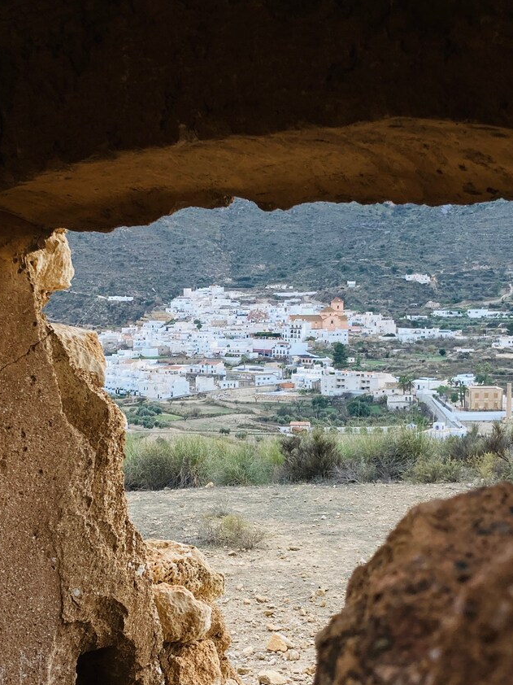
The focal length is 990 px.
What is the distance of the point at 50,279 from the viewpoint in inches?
117

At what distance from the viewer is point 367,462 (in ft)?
44.9

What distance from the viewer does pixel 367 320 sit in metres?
19.7

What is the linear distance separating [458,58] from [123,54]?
0.68m

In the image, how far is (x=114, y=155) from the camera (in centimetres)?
200

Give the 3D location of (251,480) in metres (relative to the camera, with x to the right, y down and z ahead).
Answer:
(-0.07, 1.86, 13.22)

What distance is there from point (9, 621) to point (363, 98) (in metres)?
1.61

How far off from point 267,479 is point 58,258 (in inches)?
415

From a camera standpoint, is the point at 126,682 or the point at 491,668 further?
the point at 126,682

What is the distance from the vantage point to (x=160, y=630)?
2842 millimetres

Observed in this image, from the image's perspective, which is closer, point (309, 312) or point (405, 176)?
point (405, 176)

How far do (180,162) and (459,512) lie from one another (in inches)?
50.4

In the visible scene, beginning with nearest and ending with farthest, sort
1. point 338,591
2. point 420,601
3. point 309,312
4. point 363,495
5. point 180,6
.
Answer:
point 420,601, point 180,6, point 338,591, point 363,495, point 309,312

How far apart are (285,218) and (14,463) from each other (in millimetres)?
23342

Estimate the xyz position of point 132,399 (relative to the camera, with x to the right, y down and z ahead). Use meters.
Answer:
(-2.27, 1.04, 17.96)

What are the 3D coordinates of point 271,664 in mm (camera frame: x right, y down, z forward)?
(106, 2191, 6629)

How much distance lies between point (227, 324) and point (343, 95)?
1858 cm

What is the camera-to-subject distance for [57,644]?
2595 mm

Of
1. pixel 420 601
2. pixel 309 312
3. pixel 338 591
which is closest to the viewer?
pixel 420 601

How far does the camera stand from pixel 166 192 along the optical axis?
2.37 metres

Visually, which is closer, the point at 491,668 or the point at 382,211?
the point at 491,668

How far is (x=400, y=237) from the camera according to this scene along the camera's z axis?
928 inches

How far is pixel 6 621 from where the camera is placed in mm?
2514
